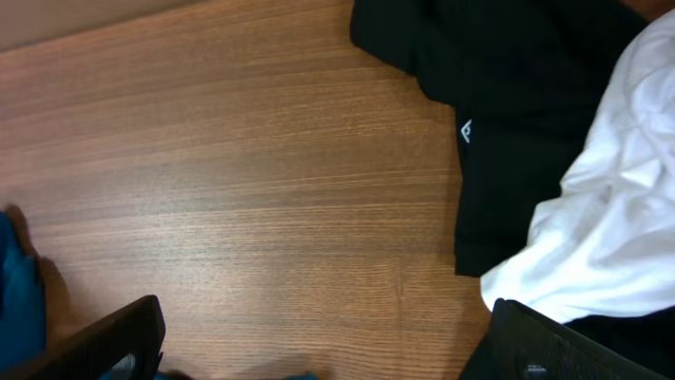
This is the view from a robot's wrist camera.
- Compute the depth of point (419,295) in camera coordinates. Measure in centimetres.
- 26.7 cm
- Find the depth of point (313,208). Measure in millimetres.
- 299 mm
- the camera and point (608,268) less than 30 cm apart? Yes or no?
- yes
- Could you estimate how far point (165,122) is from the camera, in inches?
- 13.9 in
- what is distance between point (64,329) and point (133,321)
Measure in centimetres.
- 35.1 cm
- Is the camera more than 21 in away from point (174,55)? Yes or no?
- no
